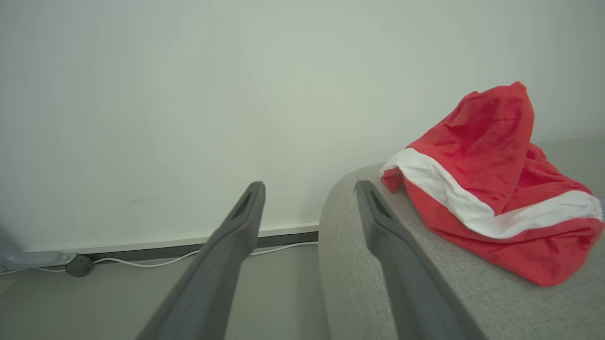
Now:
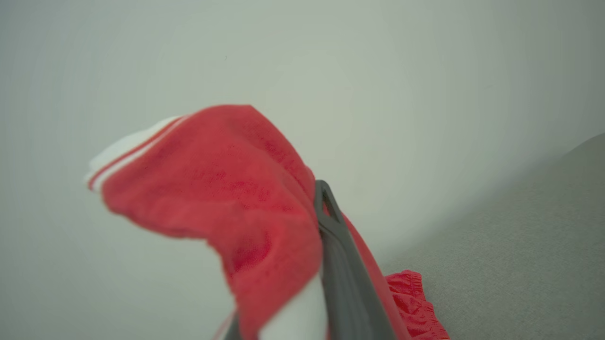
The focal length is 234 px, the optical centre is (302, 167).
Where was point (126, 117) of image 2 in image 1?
out of view
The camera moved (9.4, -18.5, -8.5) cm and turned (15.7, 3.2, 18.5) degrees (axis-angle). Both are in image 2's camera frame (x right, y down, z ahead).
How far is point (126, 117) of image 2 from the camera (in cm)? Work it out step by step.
Same point in image 1: out of view, so can't triangulate
Depth ≈ 40.4 cm
